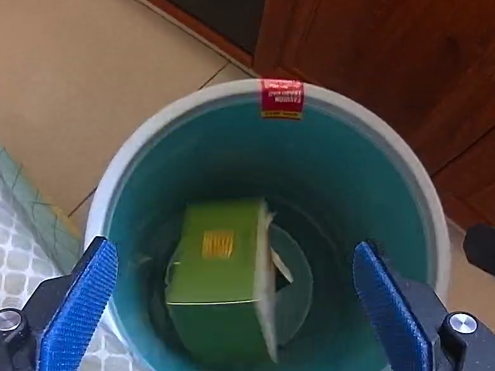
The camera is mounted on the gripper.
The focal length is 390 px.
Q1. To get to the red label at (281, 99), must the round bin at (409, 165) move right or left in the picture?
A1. left

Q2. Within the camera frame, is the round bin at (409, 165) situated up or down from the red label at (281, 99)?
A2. down

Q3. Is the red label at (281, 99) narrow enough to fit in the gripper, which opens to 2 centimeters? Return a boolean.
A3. false

